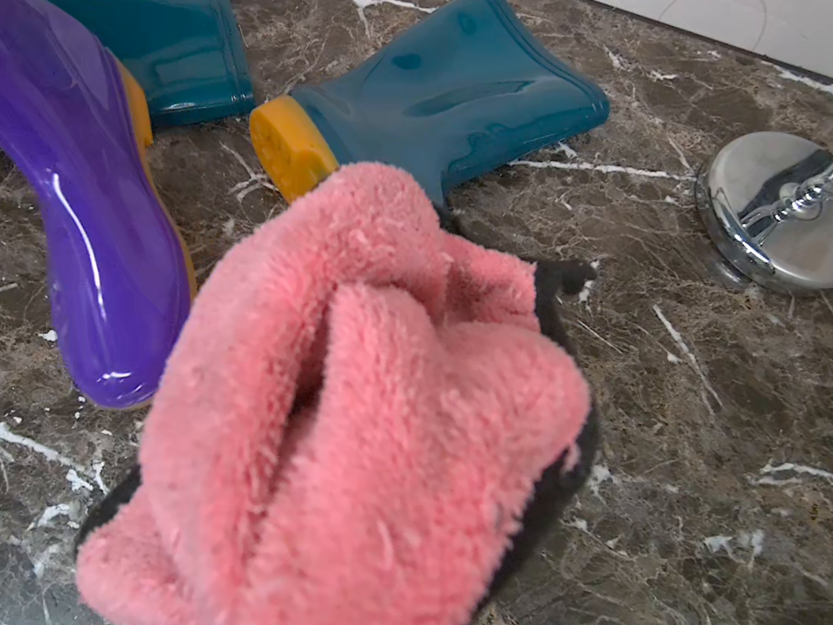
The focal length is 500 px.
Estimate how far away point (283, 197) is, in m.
0.404
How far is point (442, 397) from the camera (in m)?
0.072
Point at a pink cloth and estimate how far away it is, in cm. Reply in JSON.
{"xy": [296, 556], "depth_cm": 6.3}
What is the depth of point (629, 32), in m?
0.503
